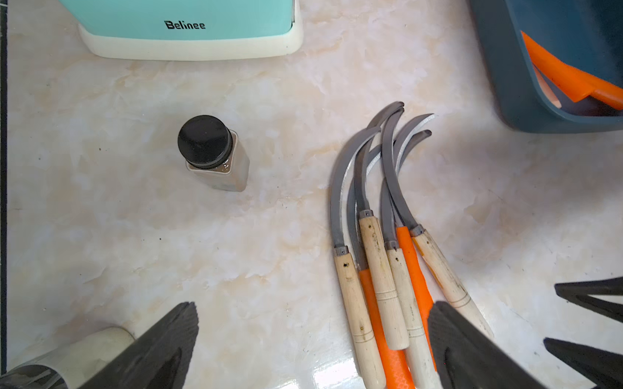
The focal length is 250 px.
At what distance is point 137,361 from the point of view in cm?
7.3

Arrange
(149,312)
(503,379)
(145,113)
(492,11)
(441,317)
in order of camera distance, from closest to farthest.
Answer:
(503,379) < (441,317) < (149,312) < (145,113) < (492,11)

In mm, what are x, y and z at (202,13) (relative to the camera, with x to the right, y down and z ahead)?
(-119, -186, 258)

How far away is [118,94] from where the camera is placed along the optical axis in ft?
1.01

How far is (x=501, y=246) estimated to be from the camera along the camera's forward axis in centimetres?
32.6

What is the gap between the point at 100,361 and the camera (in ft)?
0.72

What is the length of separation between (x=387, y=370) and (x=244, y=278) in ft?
0.57

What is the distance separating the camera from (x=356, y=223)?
307 millimetres

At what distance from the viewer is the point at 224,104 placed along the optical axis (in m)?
0.32

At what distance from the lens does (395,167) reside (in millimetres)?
323

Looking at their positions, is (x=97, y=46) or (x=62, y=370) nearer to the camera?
(x=62, y=370)

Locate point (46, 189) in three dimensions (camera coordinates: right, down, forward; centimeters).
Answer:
(-30.0, -0.6, 27.9)

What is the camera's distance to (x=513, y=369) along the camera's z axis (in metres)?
0.07

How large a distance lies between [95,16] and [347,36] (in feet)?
1.02

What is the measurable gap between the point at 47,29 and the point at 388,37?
47.1cm

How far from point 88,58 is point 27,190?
0.550 feet

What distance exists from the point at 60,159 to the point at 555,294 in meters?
0.62

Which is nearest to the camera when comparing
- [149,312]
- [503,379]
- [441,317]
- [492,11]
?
[503,379]

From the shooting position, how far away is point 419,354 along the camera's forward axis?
261 mm

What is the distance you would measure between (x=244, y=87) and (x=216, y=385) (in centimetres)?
32.4

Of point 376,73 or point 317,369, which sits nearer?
point 317,369

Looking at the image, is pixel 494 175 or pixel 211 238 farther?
pixel 494 175

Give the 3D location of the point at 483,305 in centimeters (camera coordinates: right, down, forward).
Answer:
(20.8, 12.4, 31.0)
